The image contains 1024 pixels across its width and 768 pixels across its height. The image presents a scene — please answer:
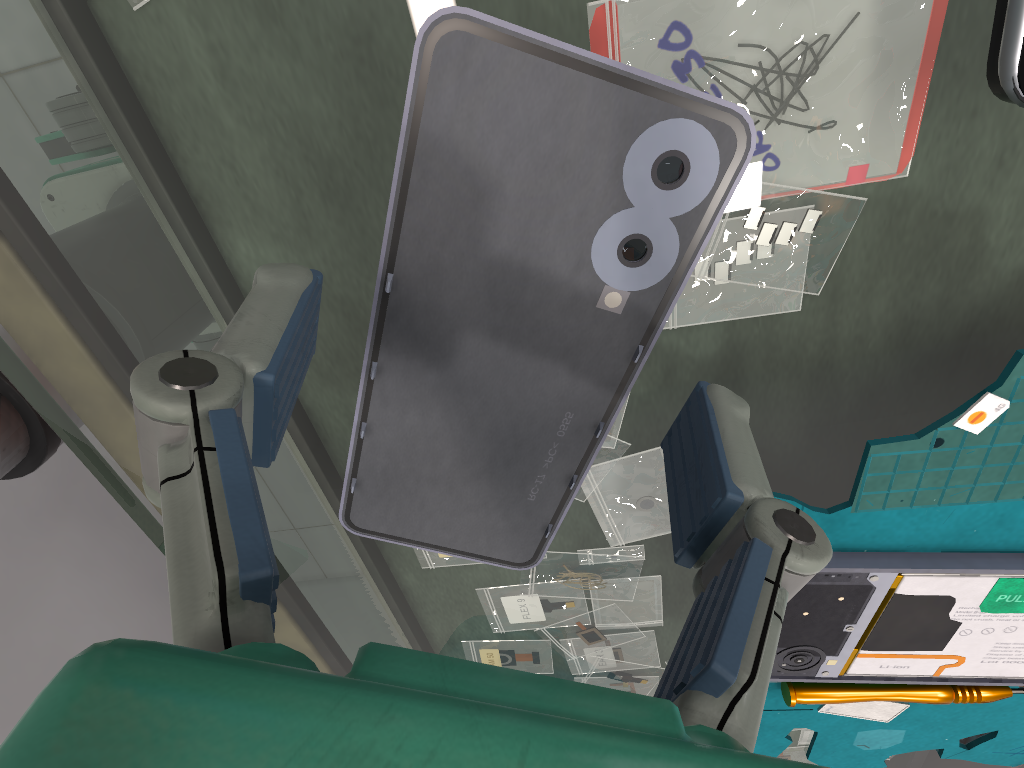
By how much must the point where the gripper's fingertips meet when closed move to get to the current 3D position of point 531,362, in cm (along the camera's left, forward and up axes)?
(-0.7, 2.2, 0.5)

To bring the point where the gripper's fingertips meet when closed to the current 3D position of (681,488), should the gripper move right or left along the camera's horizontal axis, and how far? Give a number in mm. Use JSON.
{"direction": "right", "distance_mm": 39}

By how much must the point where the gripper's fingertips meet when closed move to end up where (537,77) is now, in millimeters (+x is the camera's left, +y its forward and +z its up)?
(-7, -17, 63)

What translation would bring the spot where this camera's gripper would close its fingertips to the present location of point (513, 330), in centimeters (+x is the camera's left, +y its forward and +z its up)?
(-0.2, 1.7, 1.4)

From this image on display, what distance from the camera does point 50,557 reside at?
1.20 metres

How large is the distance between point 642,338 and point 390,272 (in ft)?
0.23

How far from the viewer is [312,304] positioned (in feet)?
0.37

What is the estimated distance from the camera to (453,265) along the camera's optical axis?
0.440ft

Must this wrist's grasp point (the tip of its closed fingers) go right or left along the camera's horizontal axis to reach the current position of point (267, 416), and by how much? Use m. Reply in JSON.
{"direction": "left", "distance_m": 0.041}

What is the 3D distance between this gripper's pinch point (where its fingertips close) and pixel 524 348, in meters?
0.02

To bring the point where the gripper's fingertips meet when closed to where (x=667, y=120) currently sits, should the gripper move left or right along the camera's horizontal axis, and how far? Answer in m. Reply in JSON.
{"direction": "right", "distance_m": 0.035}

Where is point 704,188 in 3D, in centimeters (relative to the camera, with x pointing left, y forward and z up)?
(-4.4, 12.1, 4.5)

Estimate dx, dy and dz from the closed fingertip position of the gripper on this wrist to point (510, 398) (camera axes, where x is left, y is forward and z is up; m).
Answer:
(-0.001, 0.030, -0.005)

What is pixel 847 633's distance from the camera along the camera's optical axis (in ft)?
0.67

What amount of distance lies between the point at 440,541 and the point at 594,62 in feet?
0.51

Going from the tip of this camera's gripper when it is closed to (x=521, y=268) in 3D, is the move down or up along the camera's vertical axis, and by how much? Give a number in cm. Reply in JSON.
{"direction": "up", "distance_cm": 2.8}

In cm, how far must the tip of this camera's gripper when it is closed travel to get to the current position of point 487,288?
2.6

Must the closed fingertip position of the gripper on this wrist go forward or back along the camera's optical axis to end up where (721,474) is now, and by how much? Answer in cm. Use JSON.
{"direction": "back", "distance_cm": 2.4}

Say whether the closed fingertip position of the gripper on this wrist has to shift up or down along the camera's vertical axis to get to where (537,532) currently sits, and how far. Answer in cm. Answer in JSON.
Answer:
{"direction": "down", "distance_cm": 5.4}

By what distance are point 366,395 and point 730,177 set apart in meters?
0.11
